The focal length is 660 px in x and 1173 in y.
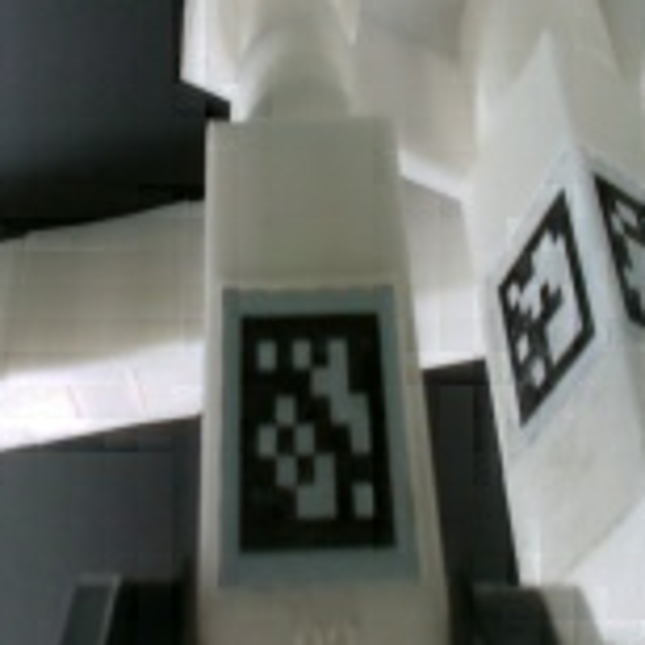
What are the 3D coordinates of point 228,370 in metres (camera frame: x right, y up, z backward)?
(-0.011, -0.003, -0.079)

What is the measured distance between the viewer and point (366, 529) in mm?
74

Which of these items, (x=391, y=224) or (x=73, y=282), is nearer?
(x=391, y=224)

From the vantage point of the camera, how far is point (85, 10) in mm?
165

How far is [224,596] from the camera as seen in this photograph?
0.232 ft

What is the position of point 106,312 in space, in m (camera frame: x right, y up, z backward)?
(-0.063, 0.002, -0.190)

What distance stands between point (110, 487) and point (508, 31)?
19.5 cm

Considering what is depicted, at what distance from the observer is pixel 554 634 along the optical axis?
0.241 feet

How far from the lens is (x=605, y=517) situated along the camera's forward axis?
0.116m

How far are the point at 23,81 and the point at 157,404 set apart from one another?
2.50 inches

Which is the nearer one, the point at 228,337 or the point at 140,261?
the point at 228,337

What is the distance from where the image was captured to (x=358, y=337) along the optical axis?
8.1cm

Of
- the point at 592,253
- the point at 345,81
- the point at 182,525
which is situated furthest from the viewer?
the point at 182,525

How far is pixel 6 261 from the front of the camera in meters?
0.199

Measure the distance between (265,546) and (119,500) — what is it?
0.226m

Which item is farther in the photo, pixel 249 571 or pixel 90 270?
pixel 90 270

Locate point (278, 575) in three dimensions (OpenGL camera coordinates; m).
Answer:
(-0.005, -0.015, -0.072)

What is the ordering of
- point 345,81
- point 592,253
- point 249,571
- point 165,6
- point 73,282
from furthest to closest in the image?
point 73,282 → point 165,6 → point 592,253 → point 345,81 → point 249,571

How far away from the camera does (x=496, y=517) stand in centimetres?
31.0

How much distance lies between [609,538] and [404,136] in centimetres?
6.9

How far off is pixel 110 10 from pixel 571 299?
0.116 meters

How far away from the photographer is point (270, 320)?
81mm

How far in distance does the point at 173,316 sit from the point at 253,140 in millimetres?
105
